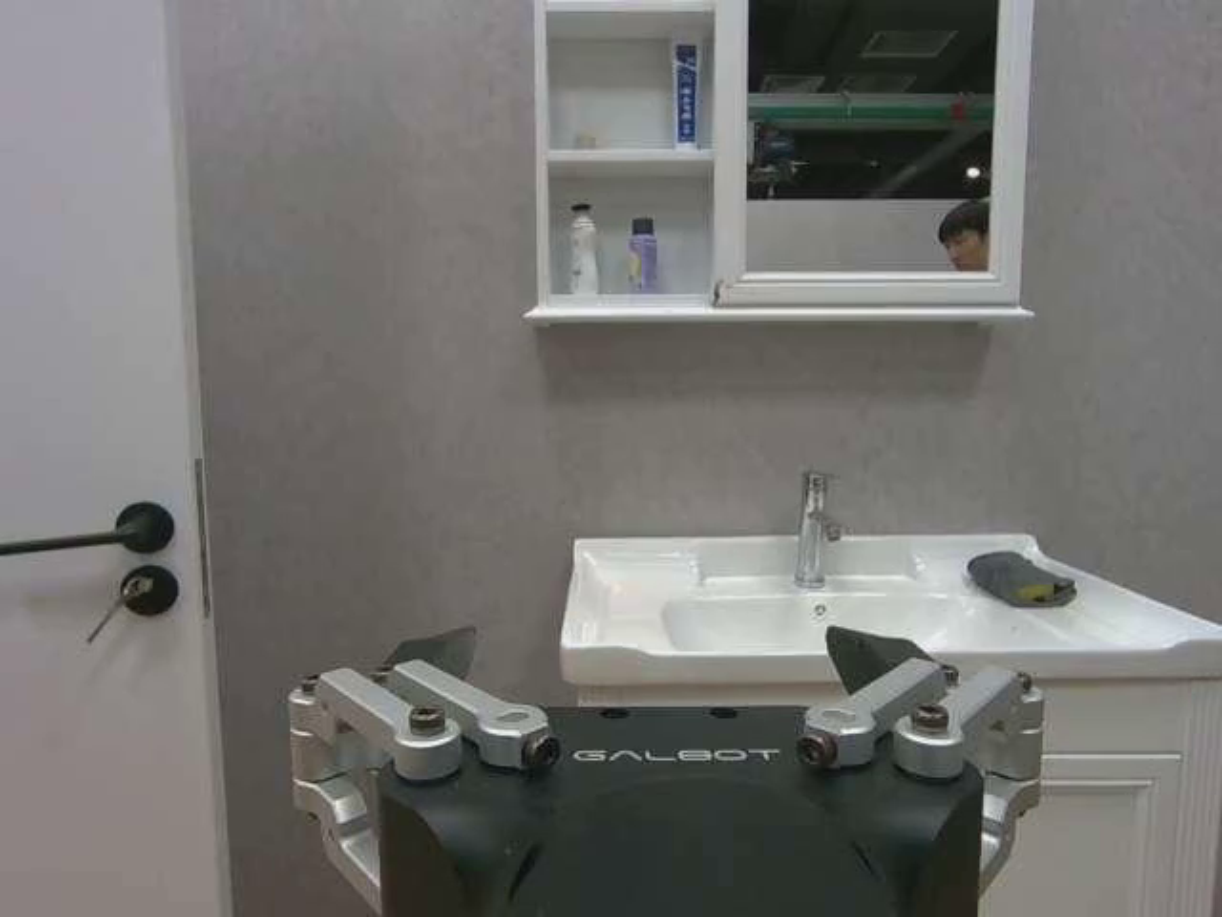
From where this photo was taken, how far away is the shampoo (cm)? No need to be exact. Write numbers in words.
one hundred nineteen centimetres
I'm curious how long the towel is. Use cm. No need to be exact. Write numbers in words.
fifteen centimetres
What's the 3D distance the towel to the shampoo (cm)? No need to be exact. Write numbers in words.
seventy-six centimetres
